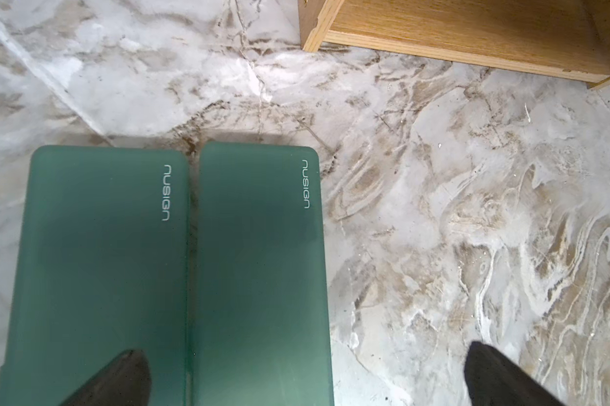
tool-frame move to the inner green case at (262,376): 2.2 centimeters left, 6.3 centimeters down and 3.9 centimeters forward
